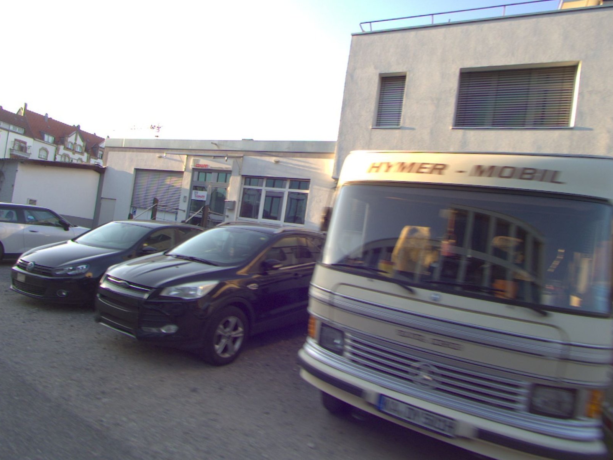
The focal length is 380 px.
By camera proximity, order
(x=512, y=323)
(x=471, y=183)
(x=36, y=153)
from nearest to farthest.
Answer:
1. (x=512, y=323)
2. (x=471, y=183)
3. (x=36, y=153)

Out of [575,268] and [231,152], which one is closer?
[575,268]

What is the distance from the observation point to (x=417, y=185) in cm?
300

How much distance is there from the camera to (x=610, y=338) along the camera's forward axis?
2.39m

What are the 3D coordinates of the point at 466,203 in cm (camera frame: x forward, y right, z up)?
(302, 125, 20)

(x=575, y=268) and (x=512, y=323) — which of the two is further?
(x=575, y=268)

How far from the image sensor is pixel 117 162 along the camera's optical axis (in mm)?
17419

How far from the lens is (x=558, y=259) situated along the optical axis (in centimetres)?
397

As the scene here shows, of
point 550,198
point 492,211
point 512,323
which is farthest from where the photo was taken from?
point 492,211

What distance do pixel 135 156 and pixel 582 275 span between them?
17.3m

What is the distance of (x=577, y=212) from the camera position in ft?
9.25

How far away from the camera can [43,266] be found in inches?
219

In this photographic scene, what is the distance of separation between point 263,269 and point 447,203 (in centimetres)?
255

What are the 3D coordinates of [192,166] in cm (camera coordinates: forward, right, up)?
(1556, -475, 254)

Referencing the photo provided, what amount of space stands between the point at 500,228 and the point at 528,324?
1996mm

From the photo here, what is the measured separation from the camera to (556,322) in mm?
2396

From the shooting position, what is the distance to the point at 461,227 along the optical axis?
7.42 m

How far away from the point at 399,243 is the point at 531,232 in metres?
1.36

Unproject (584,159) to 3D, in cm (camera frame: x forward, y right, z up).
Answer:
(279, 198, 48)

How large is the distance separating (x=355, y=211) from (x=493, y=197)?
1.51 metres

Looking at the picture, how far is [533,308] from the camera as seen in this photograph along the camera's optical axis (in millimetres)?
2391

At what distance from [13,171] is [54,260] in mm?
12195

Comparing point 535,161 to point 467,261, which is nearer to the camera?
point 535,161
